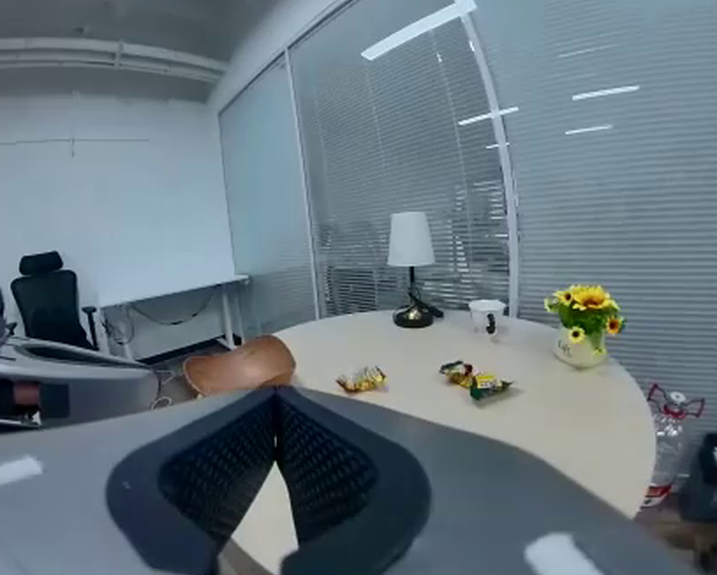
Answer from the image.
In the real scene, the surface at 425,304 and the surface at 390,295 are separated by 42.1 cm, point to point.
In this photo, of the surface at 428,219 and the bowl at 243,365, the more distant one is the surface at 428,219.
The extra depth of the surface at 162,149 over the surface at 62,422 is 164.7 cm.
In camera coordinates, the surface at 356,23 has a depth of 105.0 cm.
